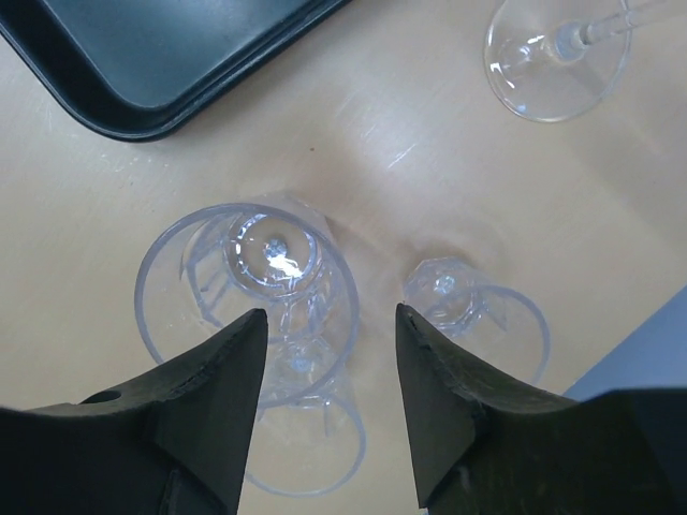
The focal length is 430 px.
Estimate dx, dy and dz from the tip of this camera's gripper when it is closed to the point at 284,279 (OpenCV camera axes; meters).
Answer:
(-0.030, -0.008, 0.101)

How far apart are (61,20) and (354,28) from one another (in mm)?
143

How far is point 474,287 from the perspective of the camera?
0.255 meters

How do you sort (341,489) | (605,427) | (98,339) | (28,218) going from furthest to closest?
(341,489) → (98,339) → (28,218) → (605,427)

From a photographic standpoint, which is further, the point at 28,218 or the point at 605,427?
the point at 28,218

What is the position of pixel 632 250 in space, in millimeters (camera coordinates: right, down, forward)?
(172, -6, 251)

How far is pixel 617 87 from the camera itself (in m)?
0.223

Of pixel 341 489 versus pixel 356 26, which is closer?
pixel 356 26

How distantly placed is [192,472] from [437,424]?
0.045 metres

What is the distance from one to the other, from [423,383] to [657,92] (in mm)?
231

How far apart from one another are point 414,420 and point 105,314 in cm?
22.1

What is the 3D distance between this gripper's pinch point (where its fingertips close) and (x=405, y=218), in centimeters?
10.9

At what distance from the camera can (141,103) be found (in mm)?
217

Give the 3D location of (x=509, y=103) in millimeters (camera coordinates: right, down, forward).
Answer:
(87, -83, 224)

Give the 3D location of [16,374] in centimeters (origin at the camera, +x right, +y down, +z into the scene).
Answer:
(-20.8, 7.2, 26.5)

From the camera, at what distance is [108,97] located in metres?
0.213

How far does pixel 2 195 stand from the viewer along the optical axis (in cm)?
23.1

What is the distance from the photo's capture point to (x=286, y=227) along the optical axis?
9.49 inches

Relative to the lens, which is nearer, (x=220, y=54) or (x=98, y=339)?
(x=220, y=54)

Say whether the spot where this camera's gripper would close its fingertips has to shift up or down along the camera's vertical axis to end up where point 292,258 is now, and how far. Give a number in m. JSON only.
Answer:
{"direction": "up", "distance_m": 0.021}

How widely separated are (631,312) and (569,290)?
46mm

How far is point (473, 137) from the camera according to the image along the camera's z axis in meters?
0.229

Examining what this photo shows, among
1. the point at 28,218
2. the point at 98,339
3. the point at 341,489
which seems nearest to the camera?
the point at 28,218

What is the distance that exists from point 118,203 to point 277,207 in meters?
0.088

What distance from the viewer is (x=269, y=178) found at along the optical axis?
232mm

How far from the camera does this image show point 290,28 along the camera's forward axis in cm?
19.0

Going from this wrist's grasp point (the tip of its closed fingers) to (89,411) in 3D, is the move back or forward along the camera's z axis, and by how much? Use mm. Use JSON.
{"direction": "back", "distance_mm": 90}
